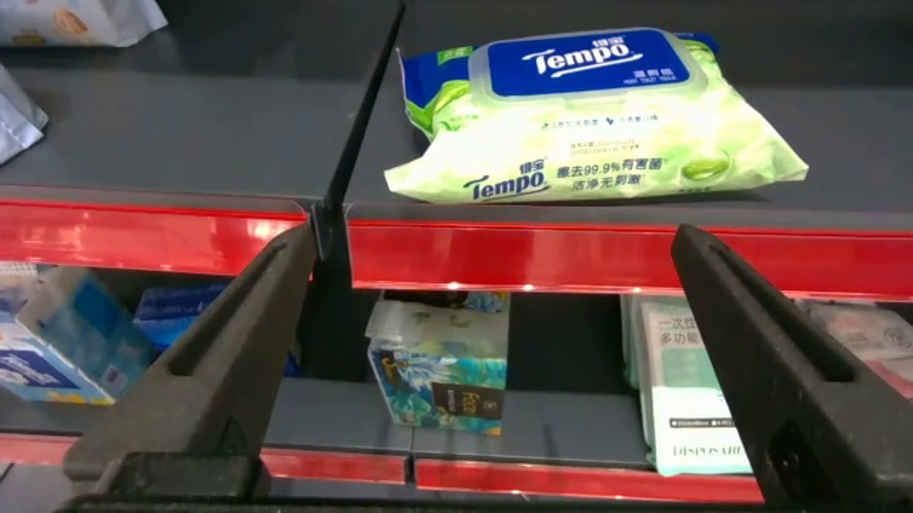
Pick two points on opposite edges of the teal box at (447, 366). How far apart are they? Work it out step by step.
Actual size ≈ 13.4 cm
Opposite edges: (372, 366), (506, 367)
Apparent size = √((506 - 372)² + (367 - 366)²) = 134 px
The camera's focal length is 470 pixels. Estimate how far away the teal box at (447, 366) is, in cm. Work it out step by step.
Depth = focal length × actual size / apparent size = 470 × 13.4 / 134 = 47.0 cm
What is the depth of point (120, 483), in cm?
6.1
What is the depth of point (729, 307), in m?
0.098
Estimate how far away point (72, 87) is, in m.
0.343
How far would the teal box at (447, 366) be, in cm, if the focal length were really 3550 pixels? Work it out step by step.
Depth = focal length × actual size / apparent size = 3550 × 13.4 / 134 = 355.0 cm
